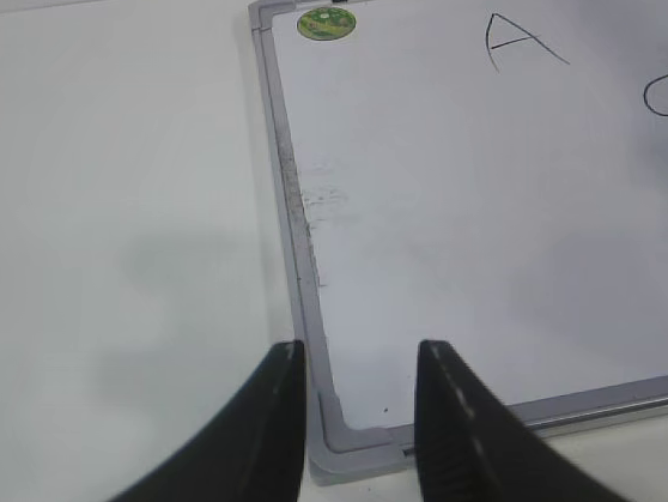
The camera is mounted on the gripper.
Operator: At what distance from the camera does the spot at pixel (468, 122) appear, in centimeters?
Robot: About 45.5 cm.
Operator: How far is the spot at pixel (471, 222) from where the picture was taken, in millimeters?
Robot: Somewhere near 393 mm.
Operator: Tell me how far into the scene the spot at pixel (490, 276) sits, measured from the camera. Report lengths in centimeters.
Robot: Approximately 36.6 cm.
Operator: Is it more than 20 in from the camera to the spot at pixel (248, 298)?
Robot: No
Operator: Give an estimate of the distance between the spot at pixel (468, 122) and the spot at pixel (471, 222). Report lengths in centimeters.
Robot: Close to 10.2 cm.
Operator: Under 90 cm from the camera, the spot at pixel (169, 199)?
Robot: Yes
